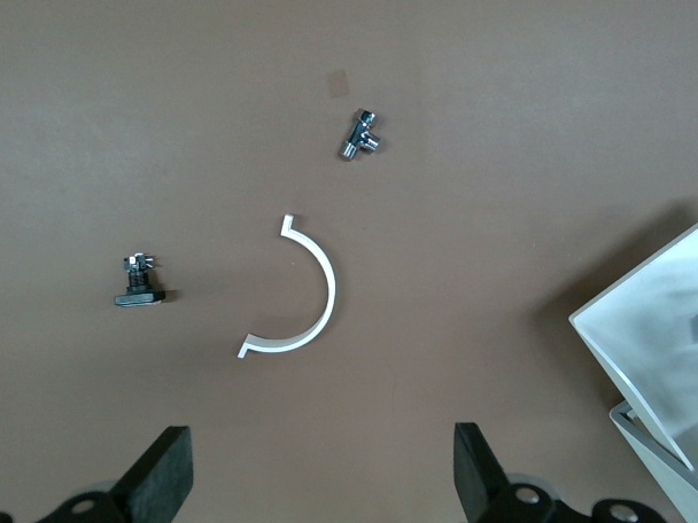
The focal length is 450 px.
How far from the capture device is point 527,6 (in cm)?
51.0

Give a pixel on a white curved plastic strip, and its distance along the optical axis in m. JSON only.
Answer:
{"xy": [331, 289], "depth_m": 0.562}

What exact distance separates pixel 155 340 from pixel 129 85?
31.7cm

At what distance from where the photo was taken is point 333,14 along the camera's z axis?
1.675 ft

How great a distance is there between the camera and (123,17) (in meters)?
0.51

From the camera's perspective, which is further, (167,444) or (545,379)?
(545,379)

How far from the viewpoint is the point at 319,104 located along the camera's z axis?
0.53m

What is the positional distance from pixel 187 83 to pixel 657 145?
0.57 metres

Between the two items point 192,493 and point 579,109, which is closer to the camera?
point 579,109

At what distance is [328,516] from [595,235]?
0.54 m

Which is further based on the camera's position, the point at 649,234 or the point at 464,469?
the point at 649,234

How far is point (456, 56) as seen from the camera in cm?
52.0

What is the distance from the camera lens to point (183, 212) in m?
0.55

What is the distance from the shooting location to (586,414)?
61.0 cm

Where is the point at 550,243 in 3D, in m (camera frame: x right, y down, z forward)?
(0.257, -0.023, 0.564)

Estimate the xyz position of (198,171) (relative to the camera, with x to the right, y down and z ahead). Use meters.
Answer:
(-0.184, -0.110, 0.544)

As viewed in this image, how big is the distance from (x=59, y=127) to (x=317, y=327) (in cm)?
39.4

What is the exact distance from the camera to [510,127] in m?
0.54
